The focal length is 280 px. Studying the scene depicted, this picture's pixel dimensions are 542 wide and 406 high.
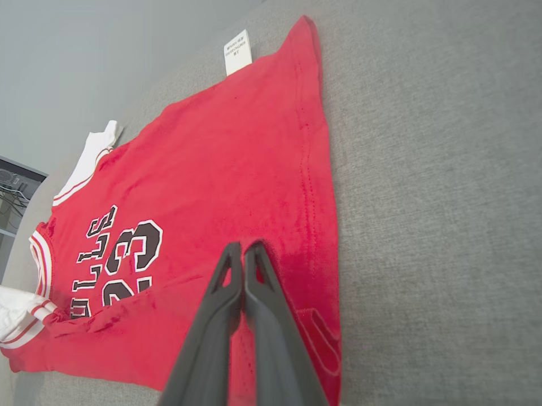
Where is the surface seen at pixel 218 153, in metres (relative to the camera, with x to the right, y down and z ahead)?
(-0.043, -0.040, 0.223)

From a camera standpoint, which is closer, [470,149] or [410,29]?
[470,149]

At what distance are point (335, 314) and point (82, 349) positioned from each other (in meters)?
0.214

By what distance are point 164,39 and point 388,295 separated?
0.638m

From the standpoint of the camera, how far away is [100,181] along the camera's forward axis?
0.316 meters

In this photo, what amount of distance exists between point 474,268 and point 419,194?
38mm

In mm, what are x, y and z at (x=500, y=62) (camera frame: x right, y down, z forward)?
(115, -70, 147)

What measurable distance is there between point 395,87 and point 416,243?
9.6cm

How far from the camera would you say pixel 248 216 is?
0.606 ft

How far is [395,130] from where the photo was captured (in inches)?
6.30

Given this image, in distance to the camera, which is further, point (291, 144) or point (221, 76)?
point (221, 76)

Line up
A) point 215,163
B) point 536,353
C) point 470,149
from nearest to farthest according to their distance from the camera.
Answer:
point 536,353 < point 470,149 < point 215,163

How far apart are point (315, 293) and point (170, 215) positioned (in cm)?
13.5

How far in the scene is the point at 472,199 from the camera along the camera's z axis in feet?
0.423

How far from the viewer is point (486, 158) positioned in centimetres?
13.3

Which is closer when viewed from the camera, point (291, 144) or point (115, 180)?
point (291, 144)

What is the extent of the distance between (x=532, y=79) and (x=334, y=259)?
0.124 meters

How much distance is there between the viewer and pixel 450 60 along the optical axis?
161 mm

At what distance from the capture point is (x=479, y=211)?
126mm

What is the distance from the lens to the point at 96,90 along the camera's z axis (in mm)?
644

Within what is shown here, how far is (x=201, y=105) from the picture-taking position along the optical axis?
0.258m

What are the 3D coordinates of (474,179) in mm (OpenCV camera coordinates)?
(90, -11, 132)

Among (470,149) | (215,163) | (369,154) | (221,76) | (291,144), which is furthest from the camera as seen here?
(221,76)
